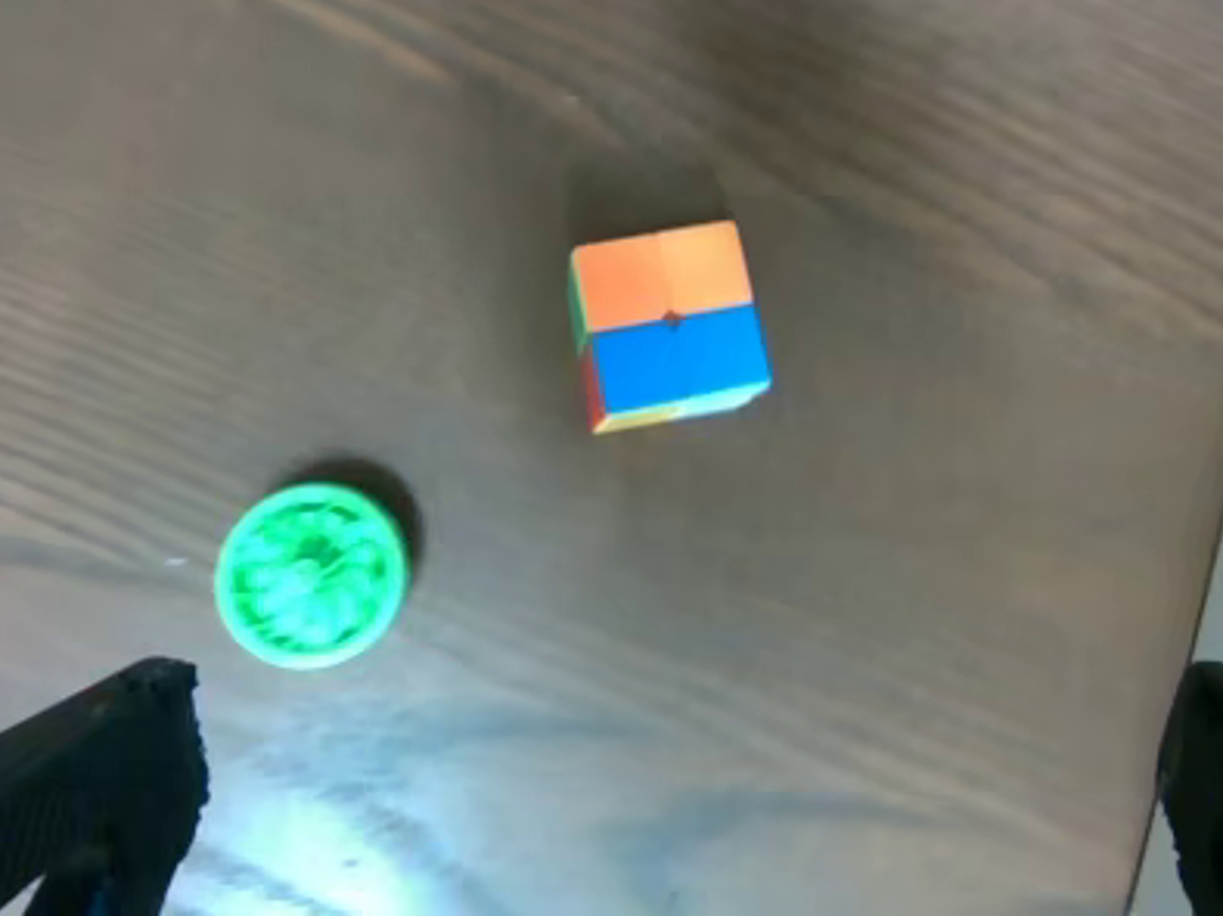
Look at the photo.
If the multicoloured cube near column 665, row 315 is dragged toward the green round toy, which side of the multicoloured cube near column 665, row 315 leads, left or right?
left
Which side of the photo, top or bottom, should a crop start from so that the multicoloured cube near column 665, row 315 disappears before the green round toy?
top
Does moving the green round toy a short way to the left in the image take it farther from the multicoloured cube near column 665, row 315?
yes
Would a line sliding down from the top of the photo reach the green round toy before the multicoloured cube near column 665, row 315?
no
